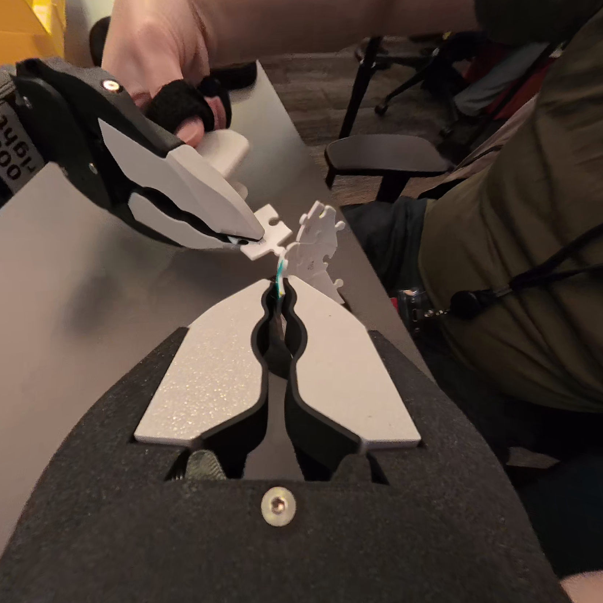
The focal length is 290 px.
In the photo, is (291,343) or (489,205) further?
(489,205)

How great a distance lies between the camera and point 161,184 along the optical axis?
0.147m

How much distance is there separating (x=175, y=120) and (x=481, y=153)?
609mm

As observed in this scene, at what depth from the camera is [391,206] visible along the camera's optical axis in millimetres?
510

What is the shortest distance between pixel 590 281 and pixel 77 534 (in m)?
0.362

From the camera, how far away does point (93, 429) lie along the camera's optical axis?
0.202 ft

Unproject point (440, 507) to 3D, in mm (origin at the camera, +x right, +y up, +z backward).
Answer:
(25, -37, -55)

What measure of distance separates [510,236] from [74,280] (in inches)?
16.12

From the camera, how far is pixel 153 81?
0.525 ft

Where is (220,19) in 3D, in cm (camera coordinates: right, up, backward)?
(-5.9, 20.4, -20.7)

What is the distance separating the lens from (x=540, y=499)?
326 mm

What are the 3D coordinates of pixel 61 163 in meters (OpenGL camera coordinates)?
(-0.153, 0.088, -0.175)

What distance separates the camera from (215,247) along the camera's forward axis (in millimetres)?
166

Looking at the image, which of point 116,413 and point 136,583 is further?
point 116,413

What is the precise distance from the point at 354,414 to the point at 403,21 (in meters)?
0.389

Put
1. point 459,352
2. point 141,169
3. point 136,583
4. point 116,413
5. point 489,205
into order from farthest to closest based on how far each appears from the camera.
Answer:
point 459,352, point 489,205, point 141,169, point 116,413, point 136,583

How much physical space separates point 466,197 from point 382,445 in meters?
0.416

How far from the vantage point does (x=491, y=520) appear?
2.14 inches

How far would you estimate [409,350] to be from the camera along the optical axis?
0.811 feet

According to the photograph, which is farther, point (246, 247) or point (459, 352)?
point (459, 352)

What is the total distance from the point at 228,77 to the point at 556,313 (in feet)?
1.407

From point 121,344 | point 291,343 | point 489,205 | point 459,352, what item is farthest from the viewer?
point 459,352

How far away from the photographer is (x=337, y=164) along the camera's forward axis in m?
0.501
